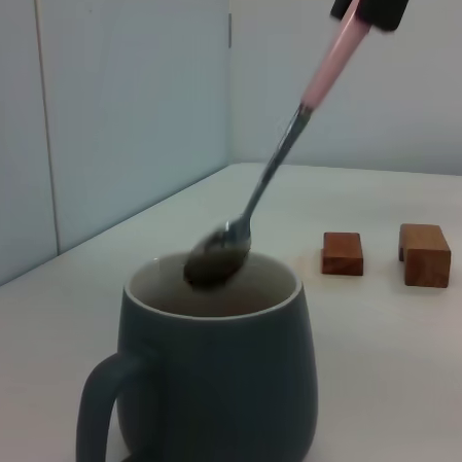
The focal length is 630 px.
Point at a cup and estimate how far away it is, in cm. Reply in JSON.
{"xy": [211, 377], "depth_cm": 24.0}
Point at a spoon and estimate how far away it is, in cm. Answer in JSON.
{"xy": [217, 256], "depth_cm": 30.0}
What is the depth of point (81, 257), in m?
0.558
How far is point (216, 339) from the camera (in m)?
0.238
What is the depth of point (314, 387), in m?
0.272
